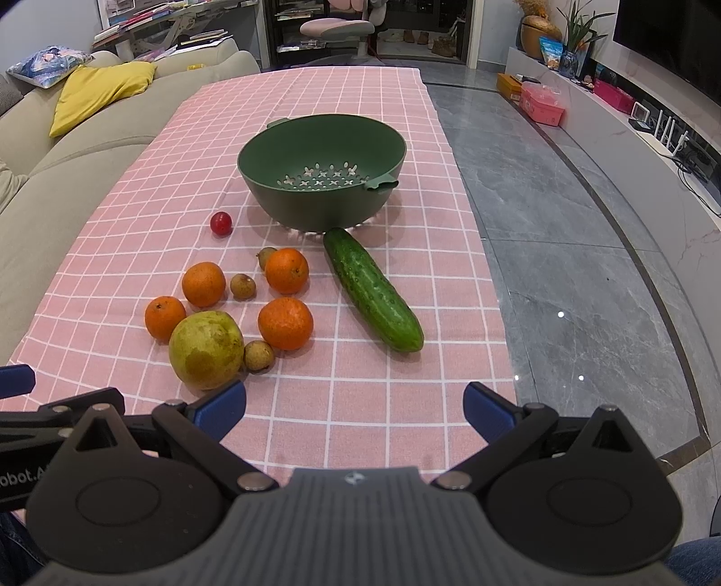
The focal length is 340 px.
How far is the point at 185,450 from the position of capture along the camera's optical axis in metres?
0.063

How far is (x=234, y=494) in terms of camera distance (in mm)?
52

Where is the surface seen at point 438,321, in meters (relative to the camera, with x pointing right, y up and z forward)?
(0.076, -0.017, 0.311)

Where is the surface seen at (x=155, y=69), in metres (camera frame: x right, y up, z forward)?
(-0.924, 1.072, 1.053)

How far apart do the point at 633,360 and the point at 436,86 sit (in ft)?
6.437

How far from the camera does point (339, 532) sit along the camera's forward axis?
4.3 cm

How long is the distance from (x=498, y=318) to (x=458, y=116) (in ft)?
5.296

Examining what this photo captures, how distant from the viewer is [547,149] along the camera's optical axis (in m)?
1.350

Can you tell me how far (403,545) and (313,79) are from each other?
97.9 centimetres

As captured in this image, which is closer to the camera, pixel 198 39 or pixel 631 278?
pixel 631 278

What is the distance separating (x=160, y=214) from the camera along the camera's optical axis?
42.1 centimetres

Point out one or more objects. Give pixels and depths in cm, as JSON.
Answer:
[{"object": "cucumber", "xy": [373, 289], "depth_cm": 28.8}]

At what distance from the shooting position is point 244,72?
3.863 feet

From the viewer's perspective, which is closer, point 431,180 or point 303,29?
point 431,180

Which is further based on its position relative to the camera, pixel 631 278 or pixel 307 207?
pixel 631 278

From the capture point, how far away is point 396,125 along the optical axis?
55.9 cm

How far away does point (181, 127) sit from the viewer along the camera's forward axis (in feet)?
2.039

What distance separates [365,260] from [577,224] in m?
1.090
